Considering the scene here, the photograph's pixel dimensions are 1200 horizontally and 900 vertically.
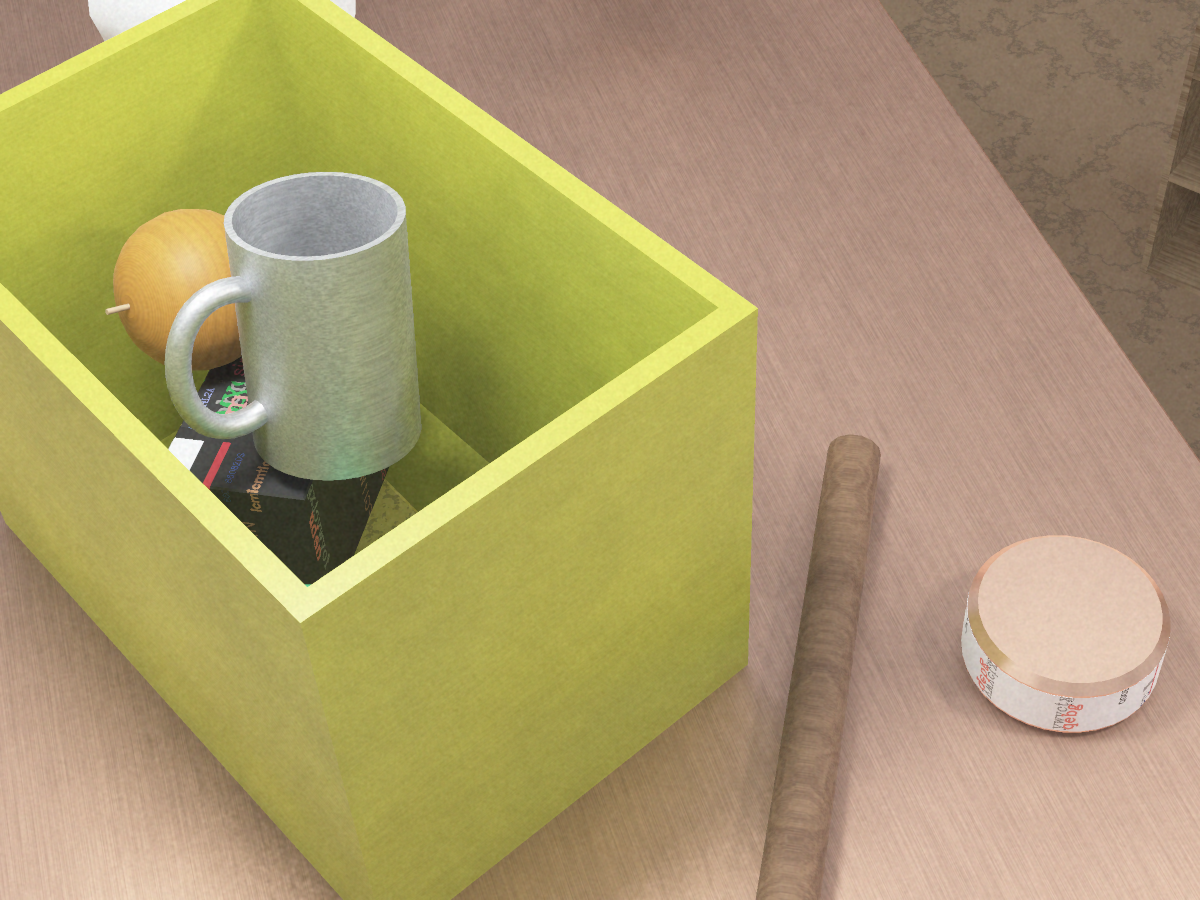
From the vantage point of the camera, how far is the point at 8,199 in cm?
80.4

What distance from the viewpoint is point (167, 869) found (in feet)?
2.614

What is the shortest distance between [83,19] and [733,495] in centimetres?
63.3

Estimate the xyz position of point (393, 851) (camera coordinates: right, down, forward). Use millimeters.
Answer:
(-78, 151, 727)

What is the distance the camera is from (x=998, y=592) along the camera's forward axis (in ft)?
2.718

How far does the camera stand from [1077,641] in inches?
31.89

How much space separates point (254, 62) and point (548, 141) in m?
0.267

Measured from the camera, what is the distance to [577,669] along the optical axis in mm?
746

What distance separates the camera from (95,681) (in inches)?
33.87

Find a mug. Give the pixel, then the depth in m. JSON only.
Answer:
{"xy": [313, 327], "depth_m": 0.728}

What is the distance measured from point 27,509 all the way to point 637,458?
31.9 centimetres

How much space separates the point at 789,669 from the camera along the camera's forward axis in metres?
0.849

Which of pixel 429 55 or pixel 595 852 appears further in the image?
pixel 429 55

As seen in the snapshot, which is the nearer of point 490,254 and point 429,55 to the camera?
point 490,254

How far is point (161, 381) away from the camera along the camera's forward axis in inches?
36.49

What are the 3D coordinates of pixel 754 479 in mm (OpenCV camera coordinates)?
(74, 14, 921)

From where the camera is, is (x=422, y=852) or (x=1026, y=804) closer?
(x=422, y=852)

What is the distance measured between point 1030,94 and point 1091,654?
1681mm
